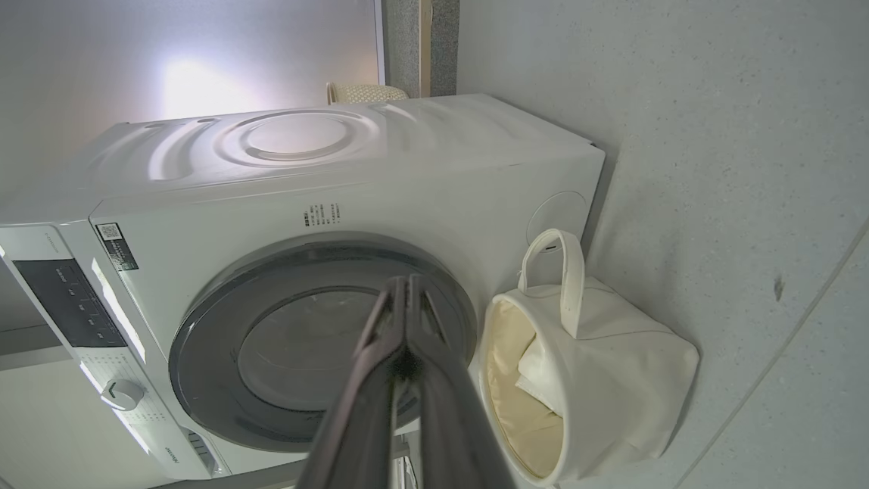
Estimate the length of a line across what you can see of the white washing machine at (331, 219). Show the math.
Physical span ≈ 85.3 cm
Edge pixels: (81, 366), (518, 110)
Span in the image = √((518 - 81)² + (366 - 110)²) = 506 px
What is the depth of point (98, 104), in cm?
112.5
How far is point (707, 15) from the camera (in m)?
0.425
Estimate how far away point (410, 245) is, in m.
0.535
